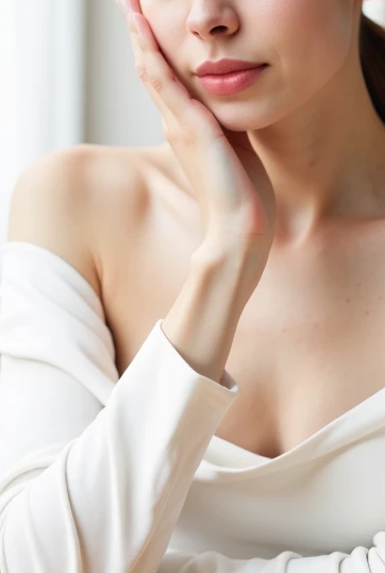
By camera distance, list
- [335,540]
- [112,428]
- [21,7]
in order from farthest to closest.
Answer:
[21,7], [335,540], [112,428]

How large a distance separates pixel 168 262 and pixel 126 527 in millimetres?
401

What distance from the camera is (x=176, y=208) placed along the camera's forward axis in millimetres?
1412

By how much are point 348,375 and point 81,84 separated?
1.80 meters

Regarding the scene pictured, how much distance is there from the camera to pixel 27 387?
48.4 inches

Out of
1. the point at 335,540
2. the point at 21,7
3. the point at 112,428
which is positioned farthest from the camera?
the point at 21,7

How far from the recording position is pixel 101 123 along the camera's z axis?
307cm

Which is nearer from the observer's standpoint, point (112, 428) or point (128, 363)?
point (112, 428)

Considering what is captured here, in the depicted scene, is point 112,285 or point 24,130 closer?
point 112,285

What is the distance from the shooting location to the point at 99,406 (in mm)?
1242

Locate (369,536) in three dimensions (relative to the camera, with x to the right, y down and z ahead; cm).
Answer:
(19, 27, 127)

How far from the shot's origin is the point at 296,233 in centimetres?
141

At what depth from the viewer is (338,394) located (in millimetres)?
1300

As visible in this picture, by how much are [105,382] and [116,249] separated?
0.20 metres

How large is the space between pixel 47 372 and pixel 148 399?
0.60ft

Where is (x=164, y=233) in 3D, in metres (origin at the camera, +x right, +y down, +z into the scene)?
(-0.03, -0.06, 1.40)

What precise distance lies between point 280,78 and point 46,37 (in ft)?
5.31

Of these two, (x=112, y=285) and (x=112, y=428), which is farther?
(x=112, y=285)

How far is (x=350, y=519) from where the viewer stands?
1.27m

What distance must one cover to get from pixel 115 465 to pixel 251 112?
0.40 m

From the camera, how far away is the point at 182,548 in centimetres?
131

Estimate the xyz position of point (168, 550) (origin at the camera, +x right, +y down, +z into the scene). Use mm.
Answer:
(-25, 284, 1272)

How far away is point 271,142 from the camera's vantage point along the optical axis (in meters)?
1.41
